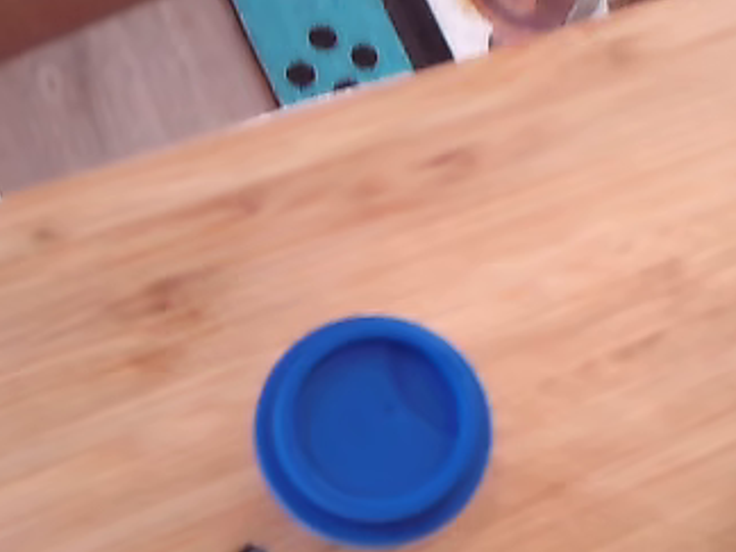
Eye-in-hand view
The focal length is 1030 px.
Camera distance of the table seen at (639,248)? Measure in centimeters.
22.1

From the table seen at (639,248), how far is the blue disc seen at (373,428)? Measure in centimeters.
9.0

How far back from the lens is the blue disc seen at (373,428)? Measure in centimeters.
15.9

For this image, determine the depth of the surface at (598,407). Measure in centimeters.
20.6

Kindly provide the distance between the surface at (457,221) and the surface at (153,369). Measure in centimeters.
7.0

